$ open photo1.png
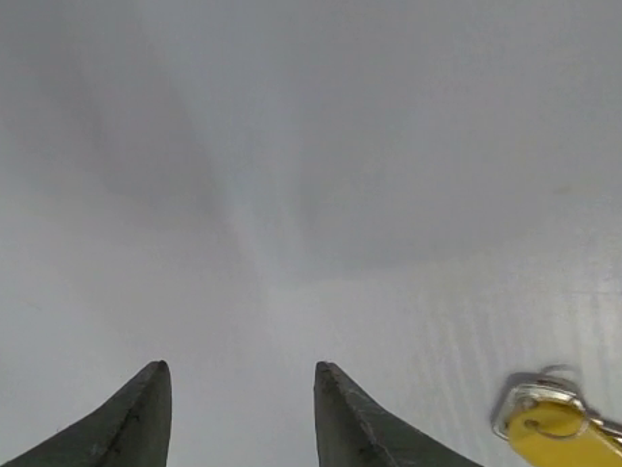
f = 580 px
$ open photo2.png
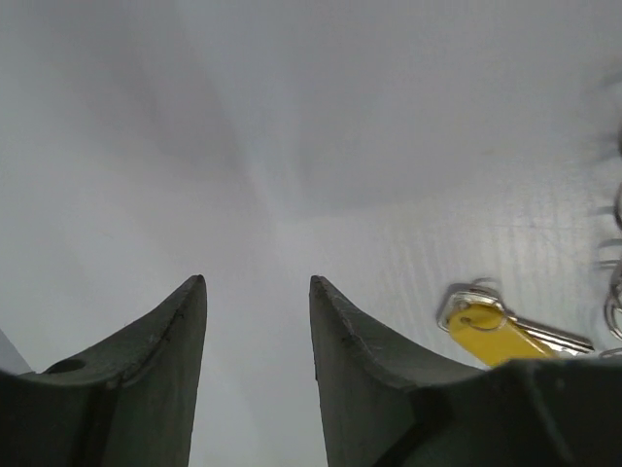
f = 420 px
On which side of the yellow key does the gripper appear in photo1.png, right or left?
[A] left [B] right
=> [A] left
